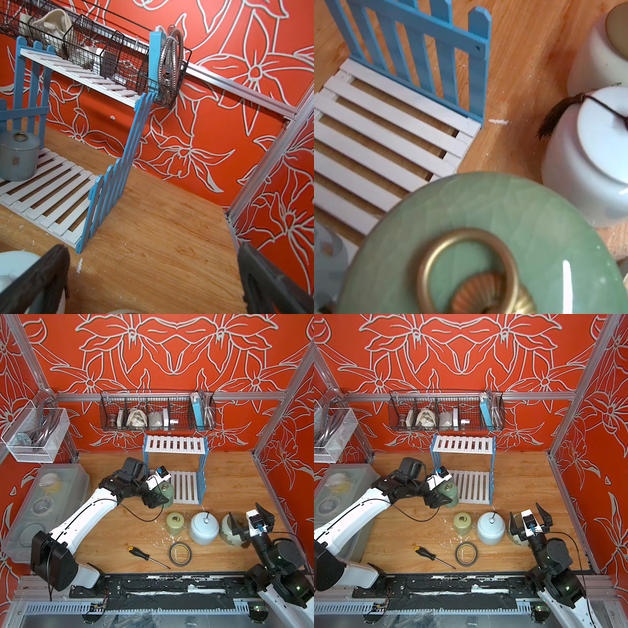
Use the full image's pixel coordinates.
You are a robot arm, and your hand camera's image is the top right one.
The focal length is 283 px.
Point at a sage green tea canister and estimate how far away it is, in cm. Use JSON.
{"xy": [479, 299], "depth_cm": 6.6}
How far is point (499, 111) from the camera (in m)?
0.40
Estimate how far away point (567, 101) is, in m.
0.29
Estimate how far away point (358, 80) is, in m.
0.40
